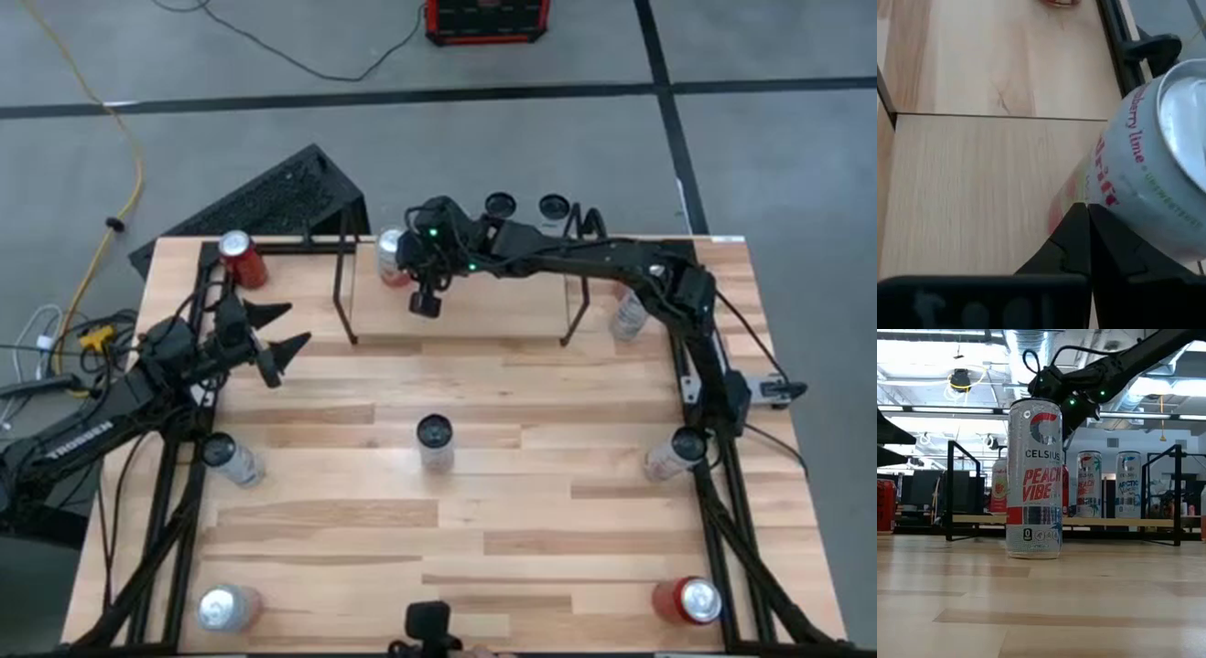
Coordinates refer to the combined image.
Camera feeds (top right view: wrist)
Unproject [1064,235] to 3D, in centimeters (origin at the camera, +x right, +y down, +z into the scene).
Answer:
(0.6, 1.9, 7.8)

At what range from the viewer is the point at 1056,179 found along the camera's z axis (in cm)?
20.1

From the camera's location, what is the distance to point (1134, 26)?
0.34 metres

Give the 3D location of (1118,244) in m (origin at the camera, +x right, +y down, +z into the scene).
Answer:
(0.019, 0.020, 0.072)

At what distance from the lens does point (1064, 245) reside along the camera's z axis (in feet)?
0.23

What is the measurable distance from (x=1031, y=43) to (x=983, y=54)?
0.05 metres

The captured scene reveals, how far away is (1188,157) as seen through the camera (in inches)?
3.71

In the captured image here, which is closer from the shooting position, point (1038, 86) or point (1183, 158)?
point (1183, 158)

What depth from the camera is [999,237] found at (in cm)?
17.7

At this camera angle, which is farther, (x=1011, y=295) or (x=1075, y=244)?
(x=1075, y=244)

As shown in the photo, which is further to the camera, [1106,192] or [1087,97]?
[1087,97]

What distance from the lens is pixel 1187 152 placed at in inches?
3.73

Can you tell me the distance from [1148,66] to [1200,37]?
187.7 cm

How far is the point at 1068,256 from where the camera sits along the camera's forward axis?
0.218 feet

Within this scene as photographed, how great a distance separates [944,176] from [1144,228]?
0.422ft

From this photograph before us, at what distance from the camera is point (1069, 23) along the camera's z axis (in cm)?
33.8
